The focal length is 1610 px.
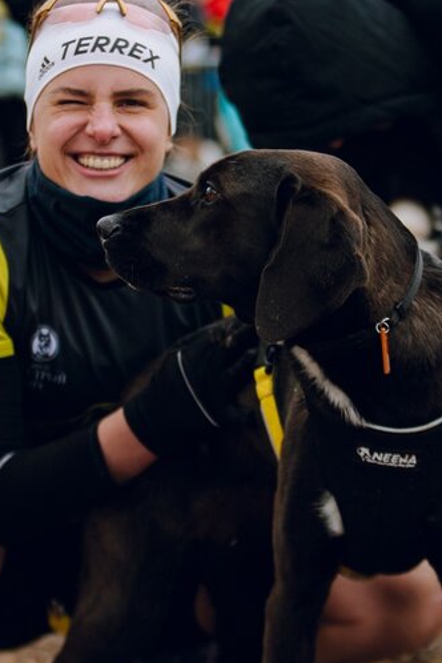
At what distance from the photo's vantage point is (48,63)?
2731 mm

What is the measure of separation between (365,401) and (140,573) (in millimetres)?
570

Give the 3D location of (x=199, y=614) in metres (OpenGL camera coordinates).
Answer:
(-0.04, -0.51, -2.93)

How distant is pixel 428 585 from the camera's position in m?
2.89

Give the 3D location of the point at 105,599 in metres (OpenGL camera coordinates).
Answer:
(-0.19, -0.45, -2.71)

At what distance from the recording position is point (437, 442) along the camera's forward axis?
2.40 m

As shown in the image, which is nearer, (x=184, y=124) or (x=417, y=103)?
(x=417, y=103)

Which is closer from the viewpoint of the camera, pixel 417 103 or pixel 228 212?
pixel 228 212

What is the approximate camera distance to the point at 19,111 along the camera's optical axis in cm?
637

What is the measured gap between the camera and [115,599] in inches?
107

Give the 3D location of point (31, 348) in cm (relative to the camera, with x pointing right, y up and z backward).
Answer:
(-32, -3, -276)

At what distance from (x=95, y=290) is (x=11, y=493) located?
1.25 feet

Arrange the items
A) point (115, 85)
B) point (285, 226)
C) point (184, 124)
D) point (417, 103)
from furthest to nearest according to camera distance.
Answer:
point (184, 124) → point (417, 103) → point (115, 85) → point (285, 226)

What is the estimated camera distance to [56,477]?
266 cm

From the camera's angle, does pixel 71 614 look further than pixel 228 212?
Yes

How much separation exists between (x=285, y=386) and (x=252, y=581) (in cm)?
41

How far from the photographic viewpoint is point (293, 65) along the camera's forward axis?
10.3 ft

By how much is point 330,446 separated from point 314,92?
0.99 m

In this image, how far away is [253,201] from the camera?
2380 millimetres

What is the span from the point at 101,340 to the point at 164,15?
1.92 feet

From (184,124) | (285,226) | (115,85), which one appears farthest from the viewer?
(184,124)

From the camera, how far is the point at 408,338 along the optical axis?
2377 mm

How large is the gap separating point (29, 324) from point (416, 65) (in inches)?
40.1
